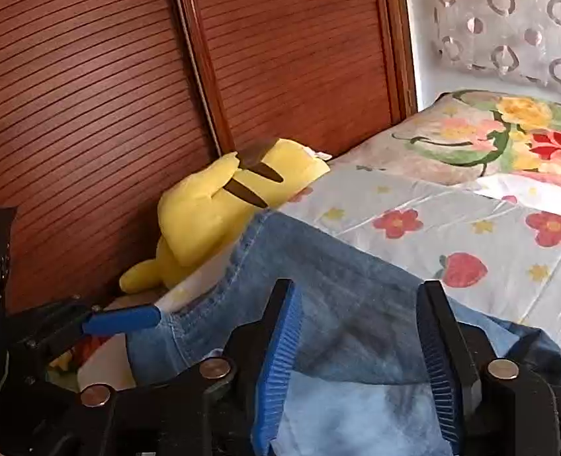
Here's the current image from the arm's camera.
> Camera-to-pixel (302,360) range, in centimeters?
Approximately 32.9 cm.
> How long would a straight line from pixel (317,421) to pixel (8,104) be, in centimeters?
About 72.6 cm, straight-line.
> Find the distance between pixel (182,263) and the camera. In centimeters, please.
Roughly 69.0 cm.
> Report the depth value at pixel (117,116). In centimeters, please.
77.2 cm, roughly.
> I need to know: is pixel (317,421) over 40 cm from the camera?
No.
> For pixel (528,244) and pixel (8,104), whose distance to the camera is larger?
Pixel (8,104) is deeper.
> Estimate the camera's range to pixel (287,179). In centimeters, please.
Roughly 76.2 cm from the viewpoint.
